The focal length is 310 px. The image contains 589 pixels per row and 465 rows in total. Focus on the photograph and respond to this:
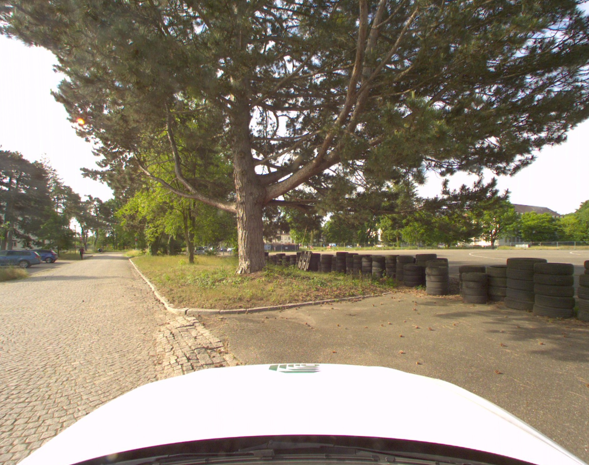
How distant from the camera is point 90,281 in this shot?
14363 millimetres

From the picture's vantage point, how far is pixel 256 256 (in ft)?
36.2

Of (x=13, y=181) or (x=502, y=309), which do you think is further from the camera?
(x=13, y=181)

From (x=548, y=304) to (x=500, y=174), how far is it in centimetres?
466

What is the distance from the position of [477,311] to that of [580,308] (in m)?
1.76

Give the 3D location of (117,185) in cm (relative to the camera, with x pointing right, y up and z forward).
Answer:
(-912, 237, 1603)

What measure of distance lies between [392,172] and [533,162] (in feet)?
22.5

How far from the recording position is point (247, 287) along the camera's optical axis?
882 cm

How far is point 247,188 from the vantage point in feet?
36.3

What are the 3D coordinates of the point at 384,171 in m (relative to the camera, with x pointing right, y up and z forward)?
(1.43, 0.96, 5.04)

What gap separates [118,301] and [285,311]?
5143mm

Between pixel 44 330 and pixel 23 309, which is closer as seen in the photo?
pixel 44 330

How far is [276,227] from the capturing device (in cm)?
1805

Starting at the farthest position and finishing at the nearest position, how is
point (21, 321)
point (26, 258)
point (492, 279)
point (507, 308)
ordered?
point (26, 258) → point (492, 279) → point (507, 308) → point (21, 321)

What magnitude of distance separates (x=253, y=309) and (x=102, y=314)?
3.61 m

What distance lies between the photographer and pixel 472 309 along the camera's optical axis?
23.3ft

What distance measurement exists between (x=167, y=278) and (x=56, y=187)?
278 feet

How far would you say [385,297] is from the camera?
8.70m

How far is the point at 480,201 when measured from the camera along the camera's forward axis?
428 inches

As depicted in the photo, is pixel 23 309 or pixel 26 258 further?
pixel 26 258

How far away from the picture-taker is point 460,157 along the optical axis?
5.59 m

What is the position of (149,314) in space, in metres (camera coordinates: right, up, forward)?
(-3.40, -1.92, 7.18)

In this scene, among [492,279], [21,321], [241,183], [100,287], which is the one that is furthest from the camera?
[100,287]
